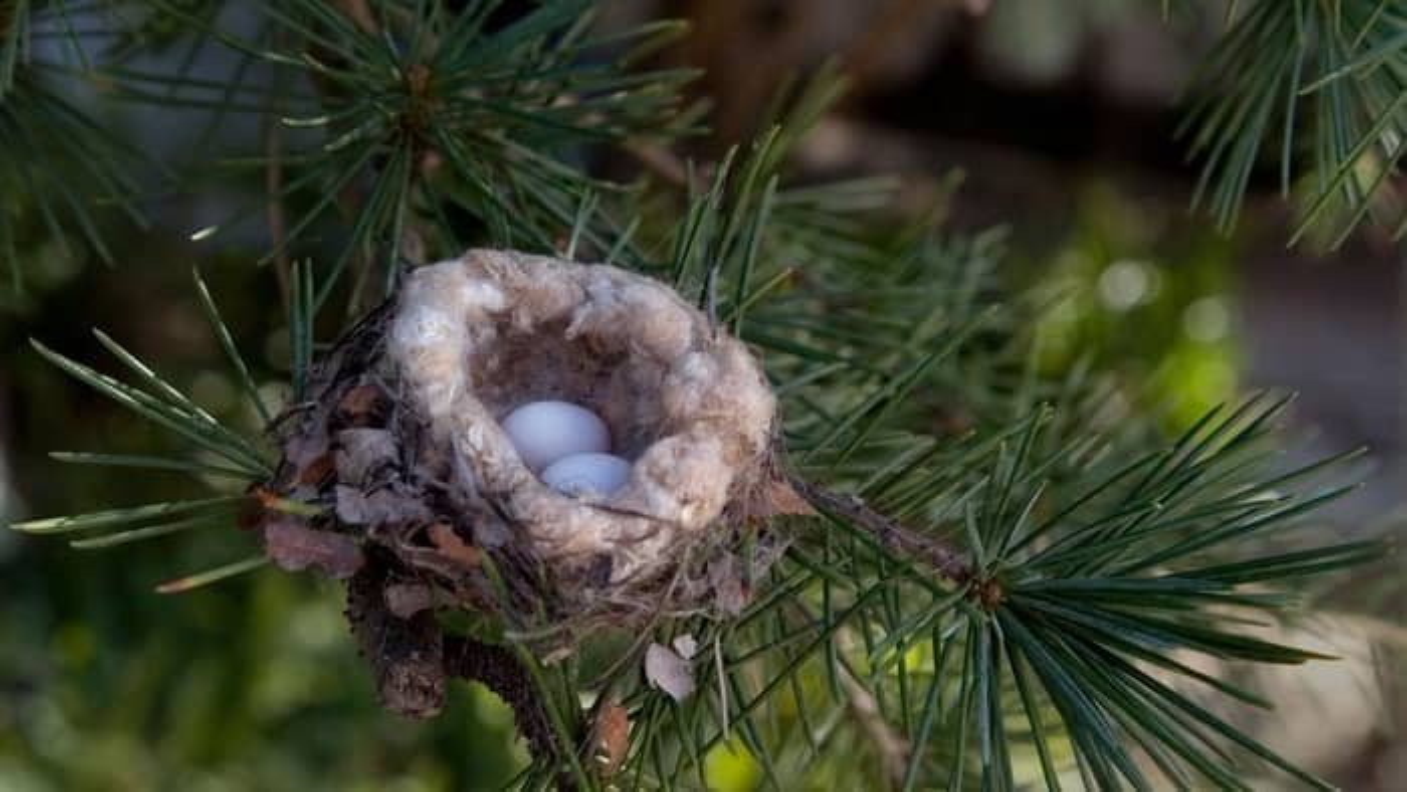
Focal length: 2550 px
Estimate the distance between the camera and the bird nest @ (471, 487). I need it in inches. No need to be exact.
about 10 inches
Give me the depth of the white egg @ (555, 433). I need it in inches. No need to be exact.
about 12 inches
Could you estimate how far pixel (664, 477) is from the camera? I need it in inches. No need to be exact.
about 10 inches
